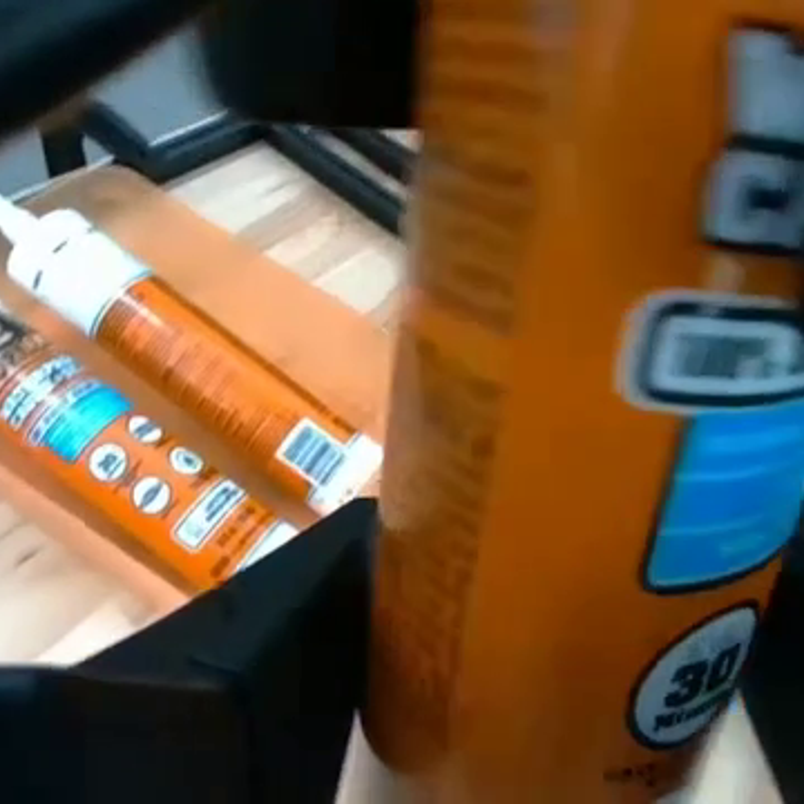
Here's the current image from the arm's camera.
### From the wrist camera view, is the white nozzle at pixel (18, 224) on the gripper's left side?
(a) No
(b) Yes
b

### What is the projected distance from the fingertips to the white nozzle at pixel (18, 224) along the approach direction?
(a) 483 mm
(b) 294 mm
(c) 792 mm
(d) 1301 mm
b

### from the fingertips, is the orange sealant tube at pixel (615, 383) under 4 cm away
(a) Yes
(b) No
b

